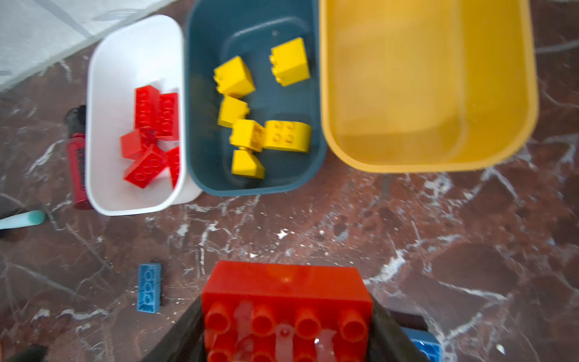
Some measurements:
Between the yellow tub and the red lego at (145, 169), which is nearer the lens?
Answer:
For the red lego at (145, 169) versus the yellow tub, closer to the camera is the yellow tub.
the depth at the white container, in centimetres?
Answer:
The z-distance from the camera to the white container is 32.5 cm.
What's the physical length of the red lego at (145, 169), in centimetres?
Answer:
At its longest, the red lego at (145, 169) measures roughly 6.7 cm.
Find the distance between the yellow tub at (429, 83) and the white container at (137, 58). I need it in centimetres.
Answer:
The distance from the yellow tub at (429, 83) to the white container at (137, 58) is 41.7 cm.
